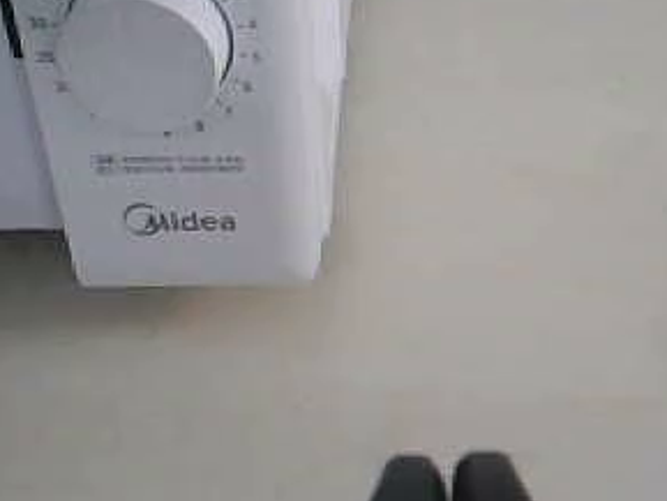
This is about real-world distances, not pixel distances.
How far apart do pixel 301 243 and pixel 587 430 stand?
111 mm

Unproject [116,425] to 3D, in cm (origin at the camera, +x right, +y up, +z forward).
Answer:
(-6.7, -5.5, 36.8)

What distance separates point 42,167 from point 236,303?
80mm

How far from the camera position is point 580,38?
562 millimetres

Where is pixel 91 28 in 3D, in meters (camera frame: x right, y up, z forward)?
(-0.065, 0.060, 0.319)

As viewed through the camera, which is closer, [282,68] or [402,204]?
[282,68]

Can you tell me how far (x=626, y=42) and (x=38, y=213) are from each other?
0.989 feet

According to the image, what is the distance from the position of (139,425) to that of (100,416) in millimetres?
14

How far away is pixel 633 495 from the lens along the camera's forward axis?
32.9 centimetres

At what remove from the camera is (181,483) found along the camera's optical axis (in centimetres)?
34.7

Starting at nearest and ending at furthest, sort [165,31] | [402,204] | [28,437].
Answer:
[165,31] → [28,437] → [402,204]

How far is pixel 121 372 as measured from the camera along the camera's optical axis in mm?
387

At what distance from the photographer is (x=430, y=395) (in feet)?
1.206

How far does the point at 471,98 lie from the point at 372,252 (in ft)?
0.405

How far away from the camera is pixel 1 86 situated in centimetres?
37.1

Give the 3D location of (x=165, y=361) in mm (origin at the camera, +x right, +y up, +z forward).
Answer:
(-56, -37, 390)

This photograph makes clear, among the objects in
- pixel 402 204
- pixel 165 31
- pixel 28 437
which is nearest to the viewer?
pixel 165 31

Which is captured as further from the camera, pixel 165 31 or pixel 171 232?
pixel 171 232

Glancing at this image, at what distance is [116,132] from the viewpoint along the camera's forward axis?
1.158 ft

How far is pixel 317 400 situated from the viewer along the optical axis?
36.9cm

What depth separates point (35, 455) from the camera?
0.361 m

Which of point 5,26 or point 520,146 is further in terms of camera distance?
point 520,146
